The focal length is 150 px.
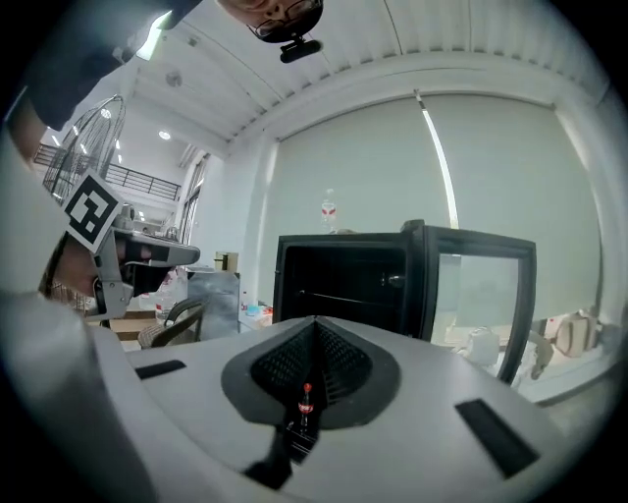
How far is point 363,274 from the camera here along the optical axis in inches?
15.16

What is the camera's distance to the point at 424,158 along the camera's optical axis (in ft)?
2.862

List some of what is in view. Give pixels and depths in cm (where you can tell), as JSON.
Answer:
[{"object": "water bottle", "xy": [329, 212]}, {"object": "soda bottle", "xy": [306, 403]}, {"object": "fridge", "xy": [392, 286], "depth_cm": 33.2}]

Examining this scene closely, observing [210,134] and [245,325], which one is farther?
[210,134]

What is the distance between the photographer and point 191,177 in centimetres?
561.6

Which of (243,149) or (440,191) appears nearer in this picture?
(440,191)

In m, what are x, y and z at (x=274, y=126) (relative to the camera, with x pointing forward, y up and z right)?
(1.701, 1.713, -0.578)

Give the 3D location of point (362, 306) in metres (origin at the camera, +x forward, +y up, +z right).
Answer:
(0.389, -0.164, 0.133)

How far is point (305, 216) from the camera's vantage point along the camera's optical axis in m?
1.392

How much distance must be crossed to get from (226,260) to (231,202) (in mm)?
845

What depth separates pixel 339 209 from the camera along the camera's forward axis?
1.214m

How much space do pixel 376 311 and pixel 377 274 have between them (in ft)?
0.347

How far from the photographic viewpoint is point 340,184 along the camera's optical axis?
122.9 cm

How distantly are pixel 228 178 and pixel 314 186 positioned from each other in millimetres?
1700

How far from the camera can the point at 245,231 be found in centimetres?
154.8

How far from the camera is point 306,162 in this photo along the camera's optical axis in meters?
1.482

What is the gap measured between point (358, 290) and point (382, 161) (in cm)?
113.7

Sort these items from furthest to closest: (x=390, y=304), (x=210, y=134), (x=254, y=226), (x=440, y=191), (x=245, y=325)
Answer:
(x=210, y=134), (x=254, y=226), (x=245, y=325), (x=440, y=191), (x=390, y=304)
